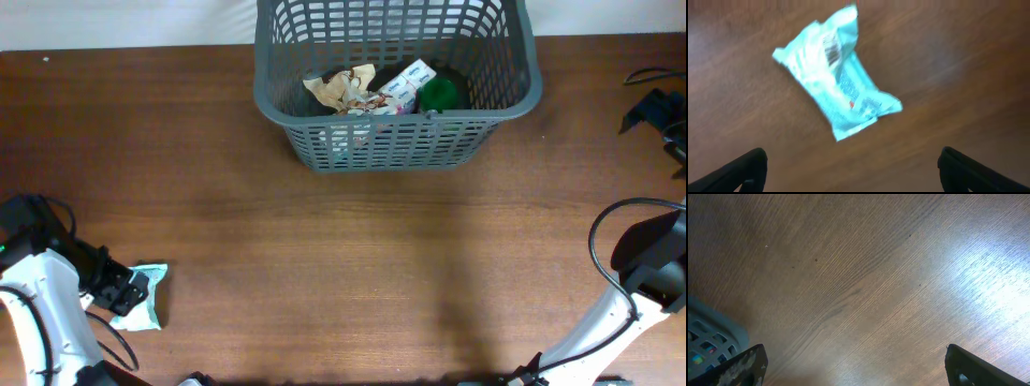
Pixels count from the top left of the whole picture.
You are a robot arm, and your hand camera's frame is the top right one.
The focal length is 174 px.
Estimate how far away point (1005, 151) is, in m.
0.284
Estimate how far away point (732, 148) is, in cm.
21.9
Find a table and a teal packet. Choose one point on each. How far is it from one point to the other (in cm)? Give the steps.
Table: at (966, 63), depth ≈ 20.1 cm
Teal packet: at (838, 87), depth ≈ 14.4 cm
Gap across the image ≈ 14.5 cm
Depth gap = 20.1 - 14.4 = 5.7 cm
Total distance = √(gap across the image² + depth gap²) = √(14.5² + 5.7²) = 15.6 cm
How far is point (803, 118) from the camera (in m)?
0.211
